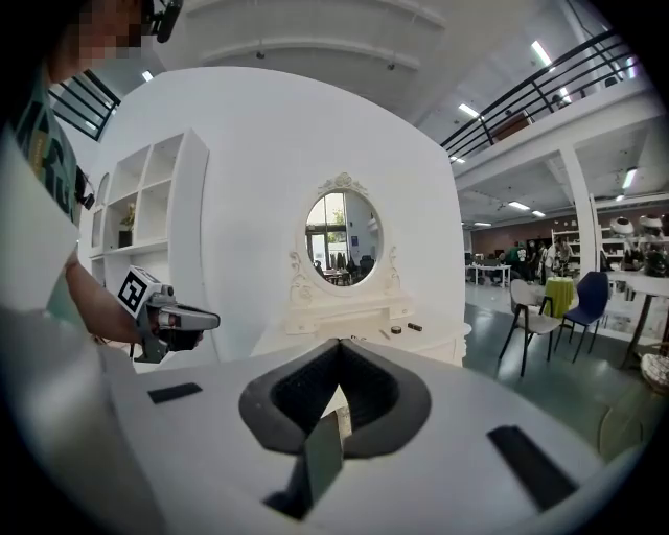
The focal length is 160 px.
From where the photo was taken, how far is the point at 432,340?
56.5 cm

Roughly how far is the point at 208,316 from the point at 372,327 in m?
0.72

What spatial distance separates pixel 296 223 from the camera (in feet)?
2.83

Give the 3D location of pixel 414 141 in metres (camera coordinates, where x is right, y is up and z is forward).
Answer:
(0.636, 1.012, 1.019)

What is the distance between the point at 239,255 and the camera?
82.3 cm

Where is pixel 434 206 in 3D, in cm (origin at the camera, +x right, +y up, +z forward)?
(73.1, 44.1, 103.4)

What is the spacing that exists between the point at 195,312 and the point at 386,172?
1.17 metres

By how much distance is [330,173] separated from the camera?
0.89 m

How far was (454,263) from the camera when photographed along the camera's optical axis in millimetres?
1078

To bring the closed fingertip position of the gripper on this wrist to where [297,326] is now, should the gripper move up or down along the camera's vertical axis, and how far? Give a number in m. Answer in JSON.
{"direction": "down", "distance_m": 0.253}

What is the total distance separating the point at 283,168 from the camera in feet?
2.77

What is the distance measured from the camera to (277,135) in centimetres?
82.7

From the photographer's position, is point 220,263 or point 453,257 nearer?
point 220,263

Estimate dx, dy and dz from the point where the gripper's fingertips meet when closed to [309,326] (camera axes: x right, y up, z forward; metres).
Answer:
(-0.126, -0.254, 0.648)

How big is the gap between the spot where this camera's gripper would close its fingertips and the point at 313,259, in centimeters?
80.6

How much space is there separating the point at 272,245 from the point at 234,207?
33.5 cm

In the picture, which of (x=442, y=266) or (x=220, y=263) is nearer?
(x=220, y=263)

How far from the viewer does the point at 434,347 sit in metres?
0.55

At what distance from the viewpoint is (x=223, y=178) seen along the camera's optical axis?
791mm

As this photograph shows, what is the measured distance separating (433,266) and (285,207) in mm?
1051

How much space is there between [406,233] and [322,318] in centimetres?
73.8

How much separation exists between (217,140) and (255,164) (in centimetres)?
40.6

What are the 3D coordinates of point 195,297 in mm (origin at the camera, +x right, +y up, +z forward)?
(-795, -182, 711)

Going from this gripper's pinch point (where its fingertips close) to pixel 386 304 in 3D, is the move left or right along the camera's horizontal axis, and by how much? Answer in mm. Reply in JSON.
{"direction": "right", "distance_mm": 289}
